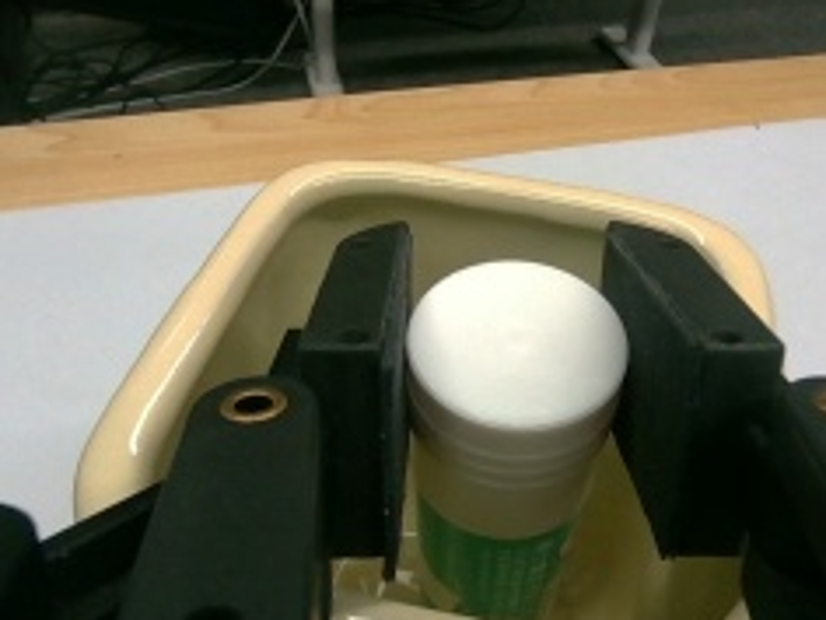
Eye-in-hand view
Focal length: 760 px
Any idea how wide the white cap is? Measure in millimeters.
25 millimetres
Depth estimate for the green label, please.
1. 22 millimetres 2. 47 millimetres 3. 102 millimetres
3
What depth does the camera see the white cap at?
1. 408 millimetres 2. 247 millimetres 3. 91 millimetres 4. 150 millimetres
3
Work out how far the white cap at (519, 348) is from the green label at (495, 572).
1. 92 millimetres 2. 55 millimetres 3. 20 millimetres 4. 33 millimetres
4
